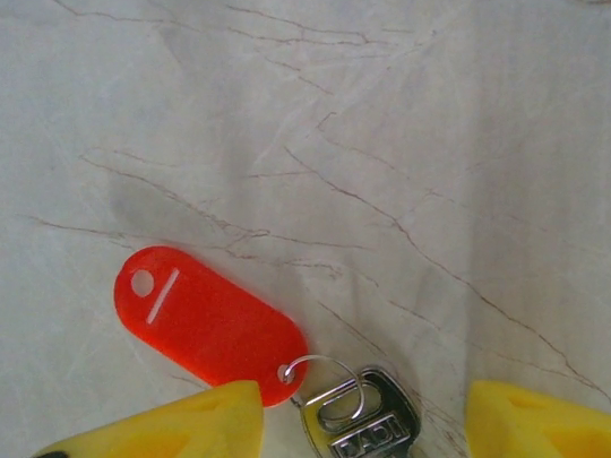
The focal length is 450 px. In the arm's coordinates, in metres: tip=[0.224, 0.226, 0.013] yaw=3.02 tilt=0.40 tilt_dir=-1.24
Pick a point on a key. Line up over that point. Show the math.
Key: at (361, 424)
Spot straight below the gripper: (366, 395)
Error right in the picture ≈ -0.001 m
Error up in the picture ≈ -0.007 m
Picture right, in the arm's axes = (cos(yaw), sin(yaw)) = (cos(3.02), sin(3.02)) = (-0.993, 0.121)
Picture up, in the arm's axes = (-sin(yaw), cos(yaw)) = (-0.121, -0.993)
Move = error right · picture right + error up · picture up = -0.001 · (-0.993, 0.121) + (-0.007) · (-0.121, -0.993) = (0.002, 0.007) m
Goal = tip + move = (0.224, 0.226) + (0.002, 0.007) = (0.226, 0.233) m
Distance to move = √(0.002² + 0.007²) = 0.007 m
Lined up already (within 0.02 m)? 0.007 < 0.02, so yes
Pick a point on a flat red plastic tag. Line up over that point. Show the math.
Flat red plastic tag: at (204, 323)
Spot straight below the gripper: (366, 395)
Error right in the picture ≈ -0.036 m
Error up in the picture ≈ 0.015 m
Picture right, in the arm's axes = (cos(yaw), sin(yaw)) = (cos(3.02), sin(3.02)) = (-0.993, 0.121)
Picture up, in the arm's axes = (-sin(yaw), cos(yaw)) = (-0.121, -0.993)
Move = error right · picture right + error up · picture up = -0.036 · (-0.993, 0.121) + 0.015 · (-0.121, -0.993) = (0.034, -0.019) m
Goal = tip + move = (0.224, 0.226) + (0.034, -0.019) = (0.258, 0.207) m
Distance to move = √(0.034² + (-0.019)²) = 0.039 m
Lined up already (within 0.02 m)? 0.039 ≥ 0.02, so no
